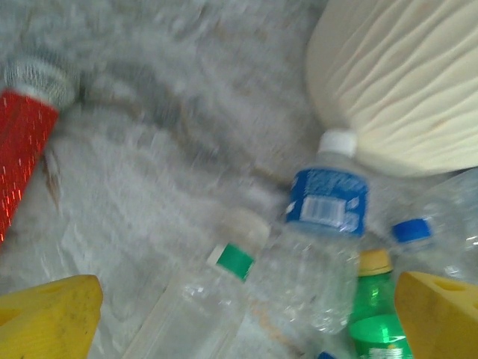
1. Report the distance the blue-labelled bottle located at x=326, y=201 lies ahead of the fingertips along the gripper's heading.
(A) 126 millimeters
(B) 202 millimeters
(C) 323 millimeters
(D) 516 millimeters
A
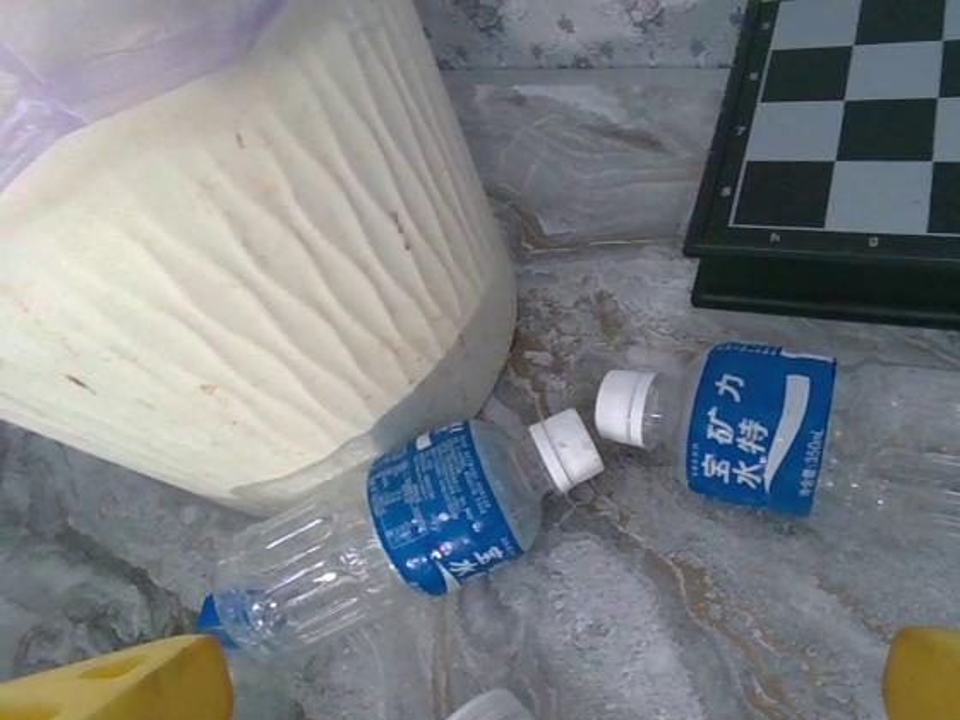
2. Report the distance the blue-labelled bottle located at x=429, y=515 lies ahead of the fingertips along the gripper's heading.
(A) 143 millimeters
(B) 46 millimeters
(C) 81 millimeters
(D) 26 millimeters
A
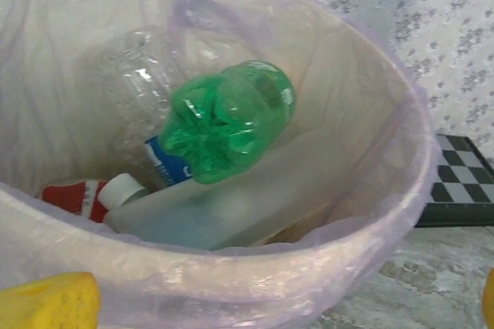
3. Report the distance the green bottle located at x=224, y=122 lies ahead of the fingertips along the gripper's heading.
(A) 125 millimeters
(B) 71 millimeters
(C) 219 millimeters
A
